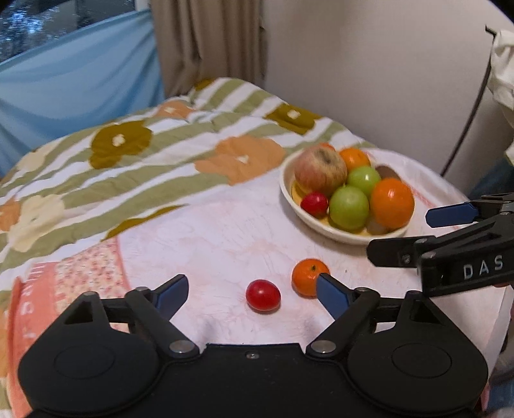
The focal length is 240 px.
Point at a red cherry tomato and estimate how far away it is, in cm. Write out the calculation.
Location: (262, 295)
Endpoints: (245, 296), (281, 296)
Size in pixels = 281 - 245 = 36 px
True size ≈ 3.4 cm
Depth = focal length * true size / size in pixels = 240 * 3.4 / 36 = 22.7 cm
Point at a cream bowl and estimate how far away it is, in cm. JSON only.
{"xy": [331, 230], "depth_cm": 25.2}
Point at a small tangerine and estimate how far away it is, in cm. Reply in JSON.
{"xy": [308, 277], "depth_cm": 22.0}
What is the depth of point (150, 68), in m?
1.078
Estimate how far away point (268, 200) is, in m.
0.331
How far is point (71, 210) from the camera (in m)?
0.547
